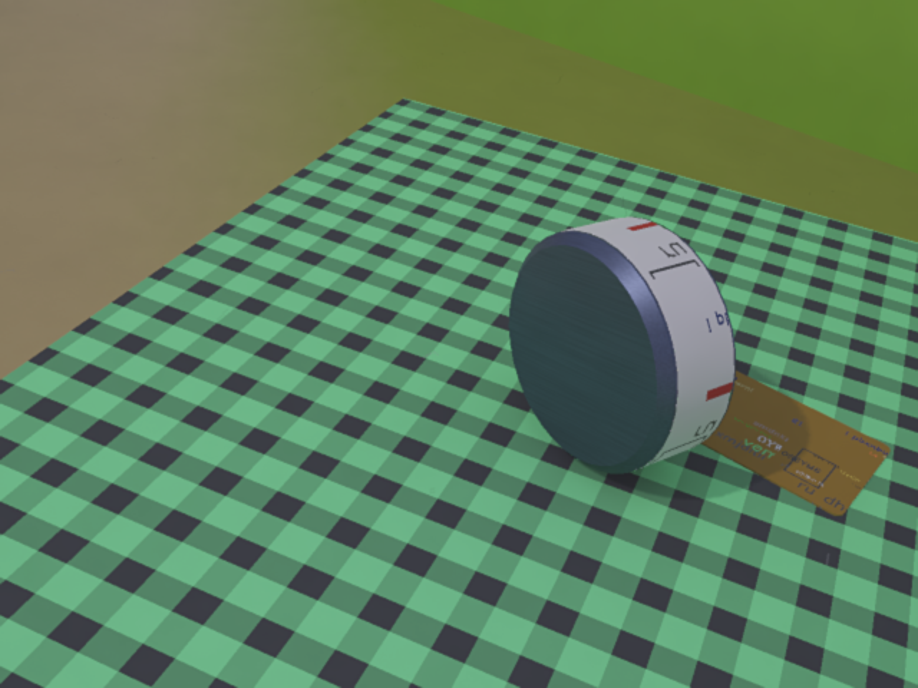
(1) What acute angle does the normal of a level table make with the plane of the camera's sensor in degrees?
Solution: 34 degrees.
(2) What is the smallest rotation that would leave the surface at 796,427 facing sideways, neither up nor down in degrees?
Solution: 90 degrees.
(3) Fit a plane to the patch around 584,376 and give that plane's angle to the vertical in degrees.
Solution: 0 degrees.
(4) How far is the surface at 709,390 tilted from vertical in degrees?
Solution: 11 degrees.
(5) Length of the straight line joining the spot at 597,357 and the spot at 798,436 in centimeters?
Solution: 10.7cm.
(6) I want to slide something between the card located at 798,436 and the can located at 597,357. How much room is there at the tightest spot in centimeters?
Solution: 1.1cm.
